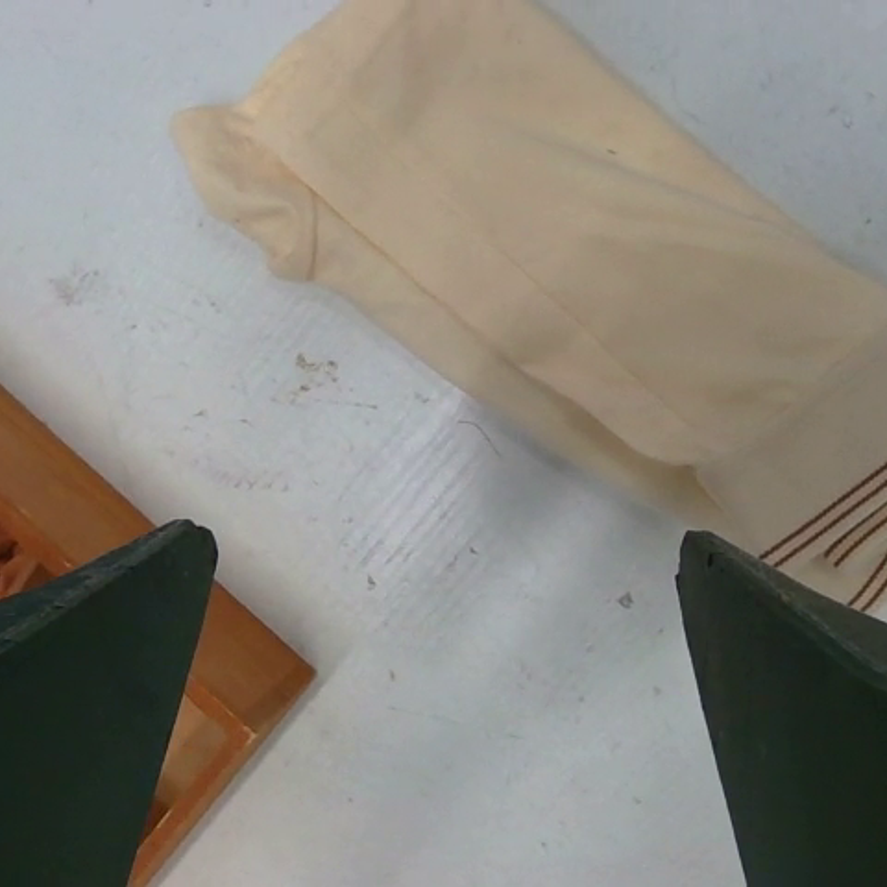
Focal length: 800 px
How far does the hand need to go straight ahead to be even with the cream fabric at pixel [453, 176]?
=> about 13.3 centimeters
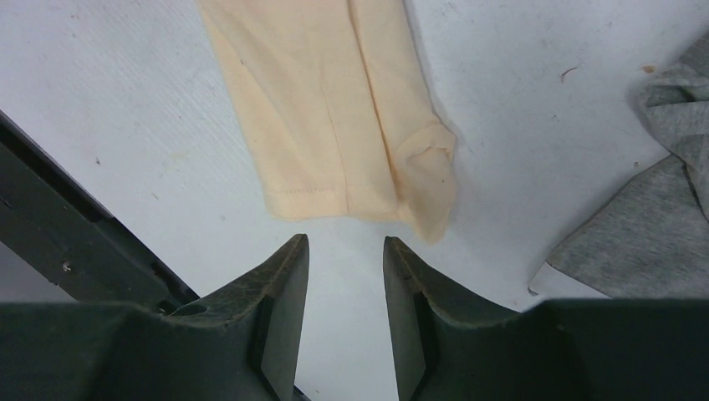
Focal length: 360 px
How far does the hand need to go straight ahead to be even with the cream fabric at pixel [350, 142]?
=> about 7.1 centimeters
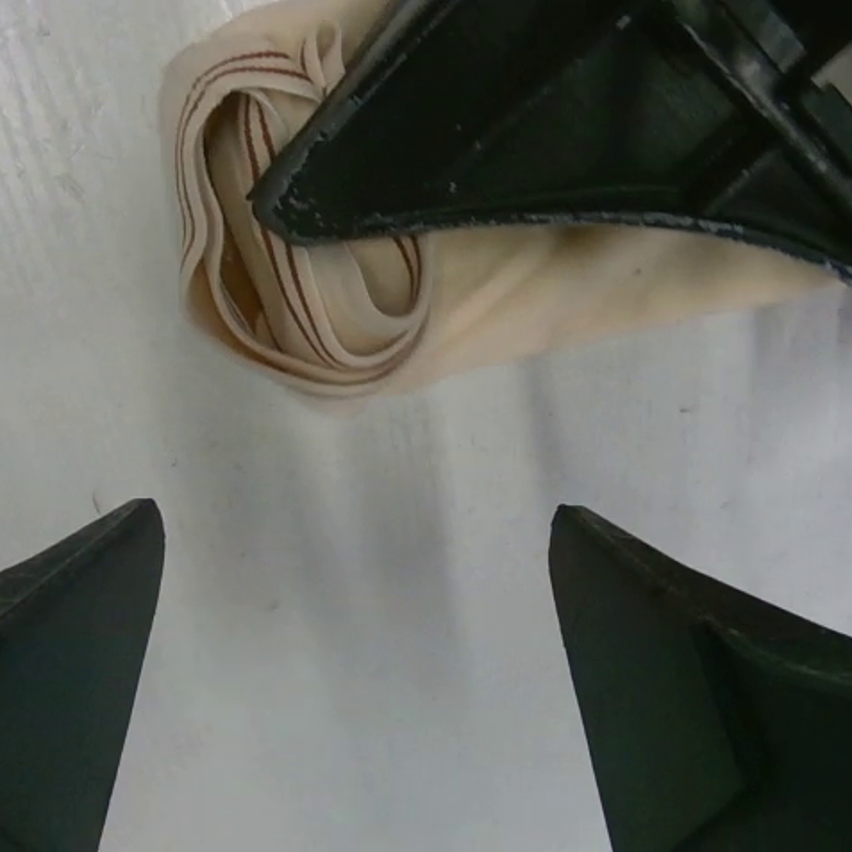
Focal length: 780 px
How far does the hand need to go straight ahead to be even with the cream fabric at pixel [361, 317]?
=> about 4.0 centimeters
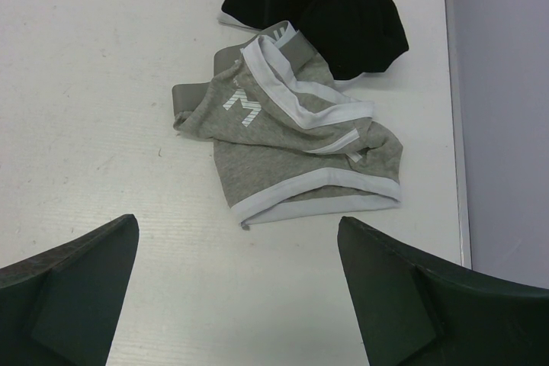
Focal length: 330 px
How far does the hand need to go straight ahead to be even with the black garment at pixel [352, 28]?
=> about 24.9 centimeters
